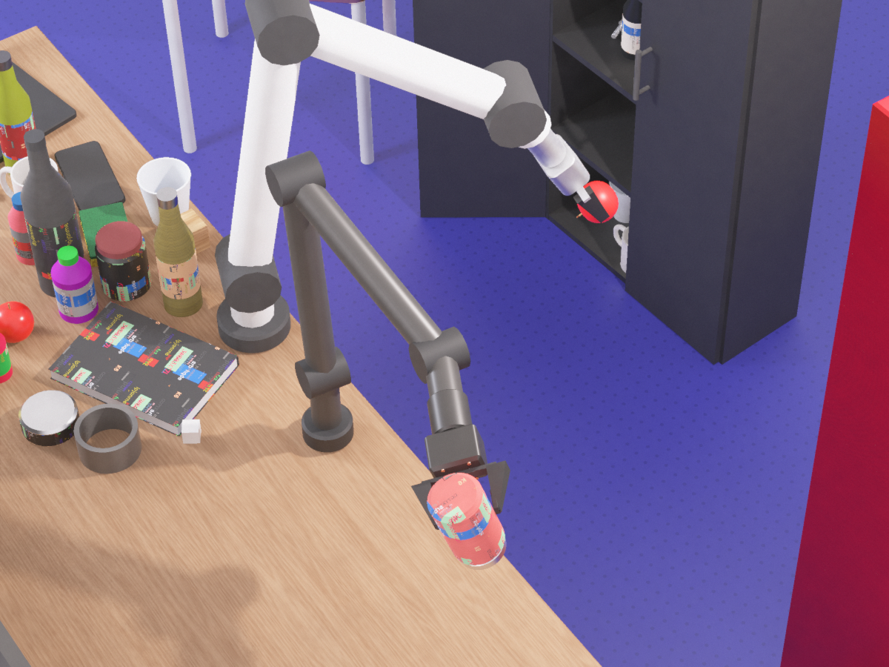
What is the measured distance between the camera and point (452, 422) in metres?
2.779

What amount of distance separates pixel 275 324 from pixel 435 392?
1.850 feet

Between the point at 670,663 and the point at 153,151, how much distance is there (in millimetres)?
1651

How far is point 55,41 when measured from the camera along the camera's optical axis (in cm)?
496.6

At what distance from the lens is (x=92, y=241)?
3.463m

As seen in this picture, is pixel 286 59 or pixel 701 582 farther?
pixel 701 582

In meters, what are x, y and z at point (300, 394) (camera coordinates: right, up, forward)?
(-0.212, -0.090, 3.274)

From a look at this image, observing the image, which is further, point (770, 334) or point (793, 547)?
point (770, 334)

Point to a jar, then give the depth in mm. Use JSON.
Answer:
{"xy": [467, 521], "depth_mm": 2657}

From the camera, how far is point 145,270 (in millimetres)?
3386

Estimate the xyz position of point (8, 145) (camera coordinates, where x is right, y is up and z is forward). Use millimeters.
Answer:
(-696, 300, 3548)

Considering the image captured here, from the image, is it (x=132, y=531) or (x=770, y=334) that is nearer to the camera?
(x=132, y=531)

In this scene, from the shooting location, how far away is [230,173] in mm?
4666

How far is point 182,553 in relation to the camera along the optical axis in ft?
10.109

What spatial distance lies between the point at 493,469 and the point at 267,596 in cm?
45.7

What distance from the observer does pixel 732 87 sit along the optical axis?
148.86 inches

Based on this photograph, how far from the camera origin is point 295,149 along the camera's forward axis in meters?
4.713

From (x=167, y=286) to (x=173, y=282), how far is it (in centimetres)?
1.7
